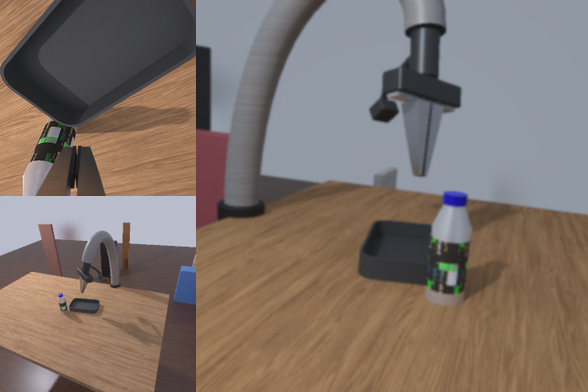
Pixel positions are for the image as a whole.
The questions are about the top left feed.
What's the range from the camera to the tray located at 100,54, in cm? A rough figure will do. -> Approx. 23 centimetres.
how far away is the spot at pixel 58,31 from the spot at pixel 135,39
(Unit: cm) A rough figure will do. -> Approx. 8 centimetres.
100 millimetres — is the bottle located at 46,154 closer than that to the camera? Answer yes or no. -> No.
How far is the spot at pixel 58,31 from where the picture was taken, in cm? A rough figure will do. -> Approx. 22 centimetres.
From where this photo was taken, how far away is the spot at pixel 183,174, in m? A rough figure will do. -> Approx. 0.37 metres.
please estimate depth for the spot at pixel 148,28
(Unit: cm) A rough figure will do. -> Approx. 20 centimetres.
